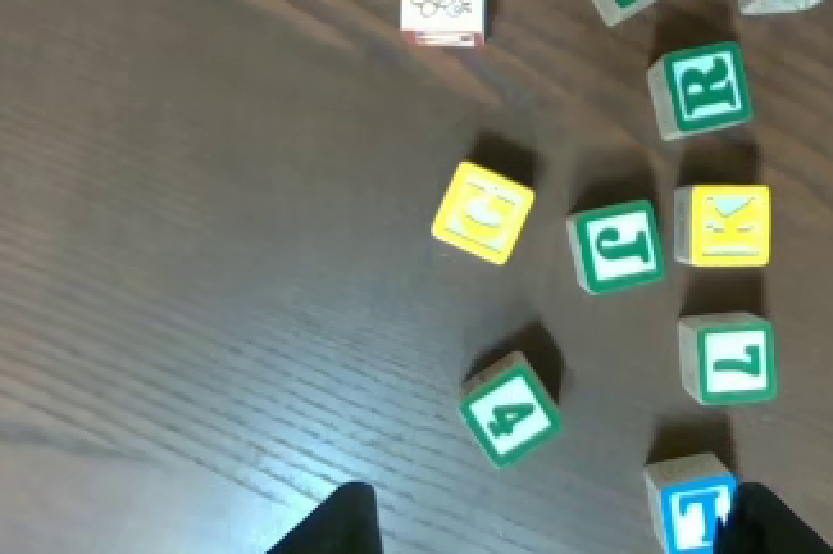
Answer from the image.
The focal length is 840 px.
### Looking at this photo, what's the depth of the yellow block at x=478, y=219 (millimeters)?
I'd say 306 mm.

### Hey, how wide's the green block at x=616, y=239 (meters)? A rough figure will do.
That'd be about 0.03 m.

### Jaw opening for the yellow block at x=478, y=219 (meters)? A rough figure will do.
Roughly 0.03 m.

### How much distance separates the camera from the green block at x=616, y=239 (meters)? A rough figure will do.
Roughly 0.31 m from the viewpoint.

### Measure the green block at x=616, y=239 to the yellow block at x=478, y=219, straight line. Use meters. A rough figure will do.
Roughly 0.05 m in a straight line.

